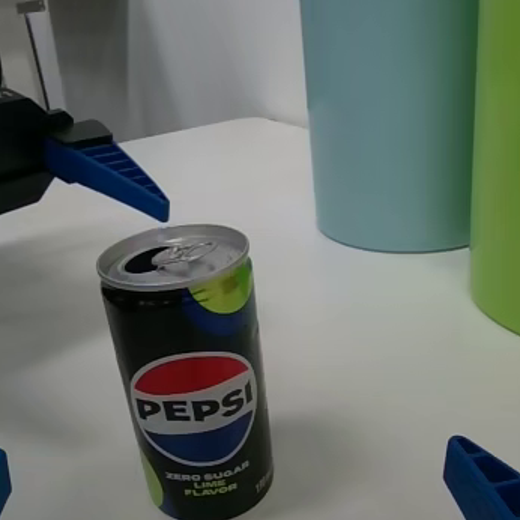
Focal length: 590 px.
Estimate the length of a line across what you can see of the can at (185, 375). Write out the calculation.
Actual span ≈ 4.7 cm
Endpoints: (125, 386), (261, 362)
Span in pixels = sqrt((261 - 125)^2 + (386 - 362)^2) = 138 px
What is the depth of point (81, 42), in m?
2.046
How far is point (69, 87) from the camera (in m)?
2.445
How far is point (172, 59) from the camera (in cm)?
130.3
